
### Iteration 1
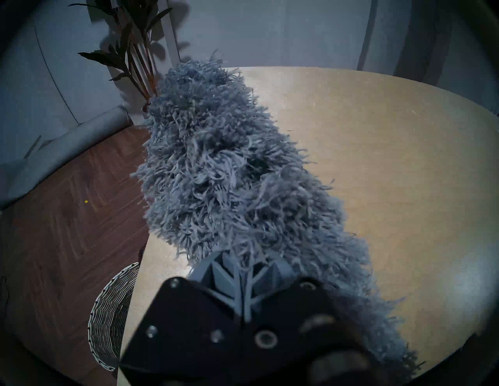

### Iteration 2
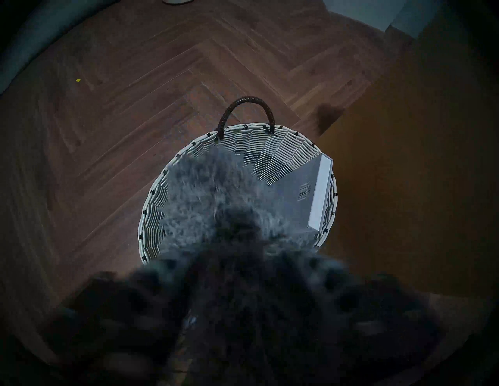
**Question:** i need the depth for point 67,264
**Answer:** 55.8 cm.

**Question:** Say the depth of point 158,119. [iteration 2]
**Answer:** 71.1 cm.

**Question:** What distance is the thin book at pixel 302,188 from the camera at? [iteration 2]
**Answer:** 38.1 cm.

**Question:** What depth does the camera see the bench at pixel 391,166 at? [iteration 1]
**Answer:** 16.6 cm.

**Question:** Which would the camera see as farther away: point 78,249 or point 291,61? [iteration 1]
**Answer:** Point 291,61.

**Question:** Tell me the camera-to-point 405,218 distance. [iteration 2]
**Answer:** 28.3 cm.

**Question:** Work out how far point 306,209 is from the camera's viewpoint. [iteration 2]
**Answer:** 33.9 cm.

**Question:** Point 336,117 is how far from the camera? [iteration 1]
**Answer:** 21.4 cm.

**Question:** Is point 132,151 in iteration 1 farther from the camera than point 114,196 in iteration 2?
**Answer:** Yes.

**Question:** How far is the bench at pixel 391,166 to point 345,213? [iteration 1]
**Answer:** 7.9 cm.

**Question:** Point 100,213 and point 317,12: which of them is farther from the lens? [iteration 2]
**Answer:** Point 317,12.

